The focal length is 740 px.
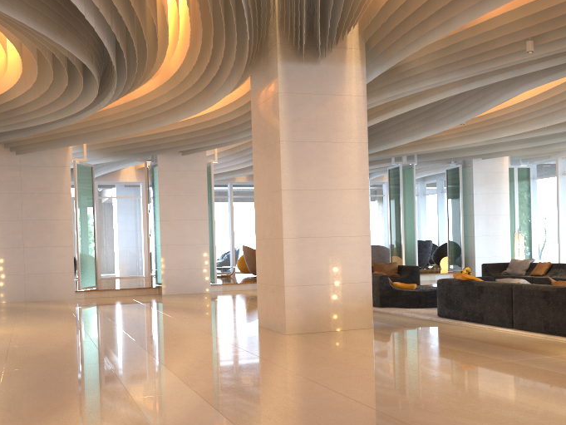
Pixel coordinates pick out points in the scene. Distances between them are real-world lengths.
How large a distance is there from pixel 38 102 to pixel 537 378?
10.1 m

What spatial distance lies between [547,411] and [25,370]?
16.3ft

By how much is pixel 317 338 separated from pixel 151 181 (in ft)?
37.9

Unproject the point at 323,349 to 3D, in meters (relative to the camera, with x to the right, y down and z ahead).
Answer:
(0.45, 1.51, 8.01)

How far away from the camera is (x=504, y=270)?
55.2 feet

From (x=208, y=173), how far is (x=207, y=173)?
0.22ft

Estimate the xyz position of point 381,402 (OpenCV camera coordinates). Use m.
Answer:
(0.71, 1.37, 5.23)

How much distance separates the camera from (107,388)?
6.15 metres

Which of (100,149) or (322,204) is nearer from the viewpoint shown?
(322,204)

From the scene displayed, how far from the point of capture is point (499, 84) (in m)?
12.4

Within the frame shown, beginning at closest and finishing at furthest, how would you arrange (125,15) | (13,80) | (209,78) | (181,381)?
(181,381), (125,15), (209,78), (13,80)

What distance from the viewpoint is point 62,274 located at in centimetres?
1806

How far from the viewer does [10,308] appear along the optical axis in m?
15.5

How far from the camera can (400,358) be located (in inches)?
285

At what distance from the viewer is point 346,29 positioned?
9464 millimetres

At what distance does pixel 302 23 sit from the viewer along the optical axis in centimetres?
952

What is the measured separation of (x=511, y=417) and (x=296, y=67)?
20.0ft

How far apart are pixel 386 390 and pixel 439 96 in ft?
25.2

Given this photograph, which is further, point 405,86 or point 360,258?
point 405,86

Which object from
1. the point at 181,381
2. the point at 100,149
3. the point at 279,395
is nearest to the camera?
the point at 279,395

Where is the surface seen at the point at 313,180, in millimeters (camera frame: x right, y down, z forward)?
(404, -410, 9694)

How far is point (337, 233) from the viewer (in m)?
9.76

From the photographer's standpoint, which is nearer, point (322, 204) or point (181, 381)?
point (181, 381)
